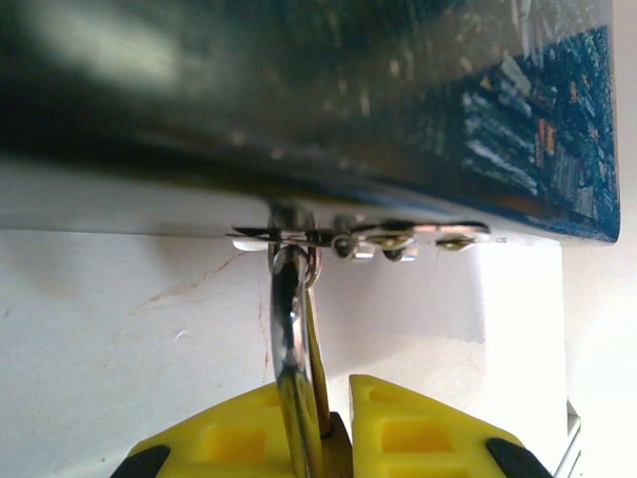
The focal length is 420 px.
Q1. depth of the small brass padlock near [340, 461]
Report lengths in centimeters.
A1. 7.1

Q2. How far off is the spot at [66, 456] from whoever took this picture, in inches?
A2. 3.5

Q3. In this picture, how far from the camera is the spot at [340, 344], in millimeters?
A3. 161

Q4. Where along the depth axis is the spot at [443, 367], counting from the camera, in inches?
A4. 9.1

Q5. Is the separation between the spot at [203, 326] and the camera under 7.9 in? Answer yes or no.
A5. Yes

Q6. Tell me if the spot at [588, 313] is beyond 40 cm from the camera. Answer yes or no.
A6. Yes

